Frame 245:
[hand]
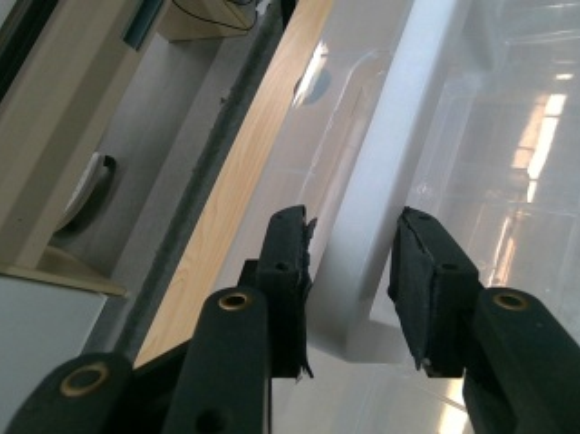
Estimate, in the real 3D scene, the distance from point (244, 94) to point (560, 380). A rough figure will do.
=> 1.5 meters
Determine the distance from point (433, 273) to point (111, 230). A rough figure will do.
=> 1.8 meters
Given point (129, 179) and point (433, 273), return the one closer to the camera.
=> Point (433, 273)
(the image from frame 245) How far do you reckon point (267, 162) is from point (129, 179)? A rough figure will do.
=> 1.4 meters
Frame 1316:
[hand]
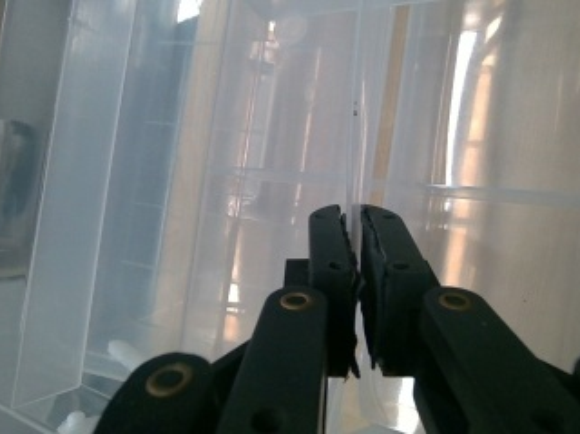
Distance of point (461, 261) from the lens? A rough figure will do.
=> 0.3 meters
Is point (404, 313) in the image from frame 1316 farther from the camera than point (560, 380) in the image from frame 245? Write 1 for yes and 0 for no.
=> 1
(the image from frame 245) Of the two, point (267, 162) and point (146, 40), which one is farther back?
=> Point (146, 40)
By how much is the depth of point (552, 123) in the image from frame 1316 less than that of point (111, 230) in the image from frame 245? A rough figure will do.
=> 1.4 meters
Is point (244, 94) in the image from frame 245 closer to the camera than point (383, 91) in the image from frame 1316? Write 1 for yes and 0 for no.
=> 0
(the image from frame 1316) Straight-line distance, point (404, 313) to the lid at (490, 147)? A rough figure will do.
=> 0.2 meters
